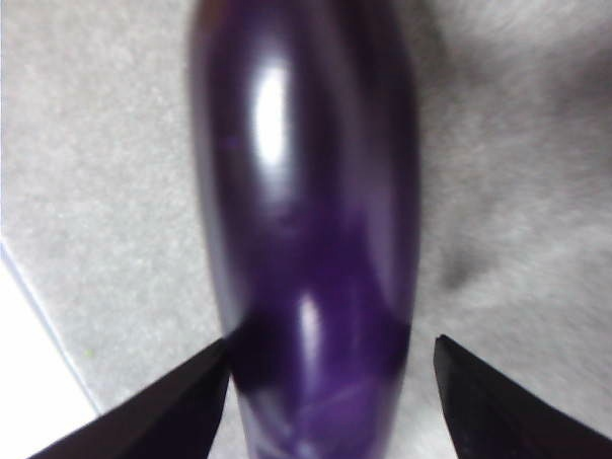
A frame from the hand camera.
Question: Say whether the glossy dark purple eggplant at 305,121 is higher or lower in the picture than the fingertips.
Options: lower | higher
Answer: higher

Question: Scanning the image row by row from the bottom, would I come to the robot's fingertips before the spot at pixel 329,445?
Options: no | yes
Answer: no

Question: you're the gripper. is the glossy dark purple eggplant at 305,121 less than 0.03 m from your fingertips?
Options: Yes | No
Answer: No

